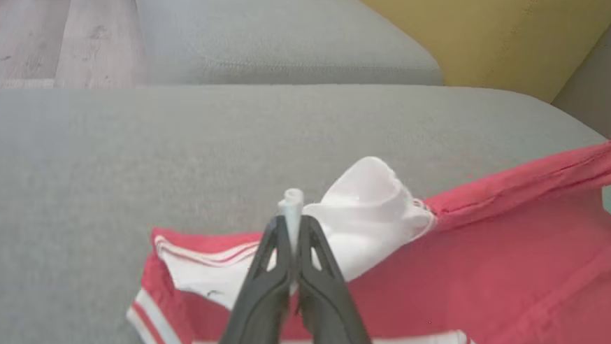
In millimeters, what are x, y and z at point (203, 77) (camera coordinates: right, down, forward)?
(-160, -148, 540)

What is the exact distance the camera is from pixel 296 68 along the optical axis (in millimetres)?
584

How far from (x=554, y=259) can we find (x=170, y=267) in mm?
286

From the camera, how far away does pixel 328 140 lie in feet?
1.07

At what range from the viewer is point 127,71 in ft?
3.62

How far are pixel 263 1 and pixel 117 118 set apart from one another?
50.8cm

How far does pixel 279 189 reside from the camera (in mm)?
258

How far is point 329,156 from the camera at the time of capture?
30.5cm

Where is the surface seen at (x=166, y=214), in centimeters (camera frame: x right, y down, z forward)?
(-9.1, 2.8, 21.9)

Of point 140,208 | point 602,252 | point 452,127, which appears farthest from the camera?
point 452,127

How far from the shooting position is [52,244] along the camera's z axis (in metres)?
0.19

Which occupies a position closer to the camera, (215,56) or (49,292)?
(49,292)

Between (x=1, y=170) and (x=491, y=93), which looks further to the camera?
(x=491, y=93)

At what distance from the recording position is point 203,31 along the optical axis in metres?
0.58

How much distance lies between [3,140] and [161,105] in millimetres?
126

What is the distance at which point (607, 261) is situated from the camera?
0.899 ft

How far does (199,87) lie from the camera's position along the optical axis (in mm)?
379

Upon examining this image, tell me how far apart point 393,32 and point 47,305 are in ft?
2.60

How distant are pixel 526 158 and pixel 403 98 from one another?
160mm

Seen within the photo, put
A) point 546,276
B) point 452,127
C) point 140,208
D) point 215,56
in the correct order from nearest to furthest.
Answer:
1. point 140,208
2. point 546,276
3. point 452,127
4. point 215,56

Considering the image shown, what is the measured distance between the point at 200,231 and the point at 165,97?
182 millimetres

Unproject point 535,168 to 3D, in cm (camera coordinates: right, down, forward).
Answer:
(17.5, -0.3, 26.3)

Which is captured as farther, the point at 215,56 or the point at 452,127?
the point at 215,56
